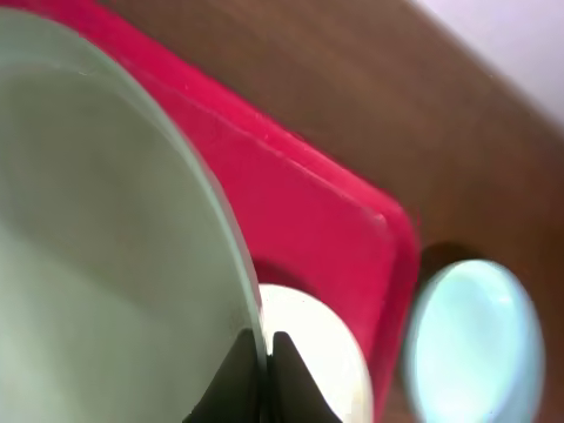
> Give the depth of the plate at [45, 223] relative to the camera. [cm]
11.8 cm
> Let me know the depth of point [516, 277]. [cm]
46.4 cm
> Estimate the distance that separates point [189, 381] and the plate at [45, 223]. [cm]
6.8 cm
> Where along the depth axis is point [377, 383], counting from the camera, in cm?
32.2 cm
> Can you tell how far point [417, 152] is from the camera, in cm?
40.5 cm
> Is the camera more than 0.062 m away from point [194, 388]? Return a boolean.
True
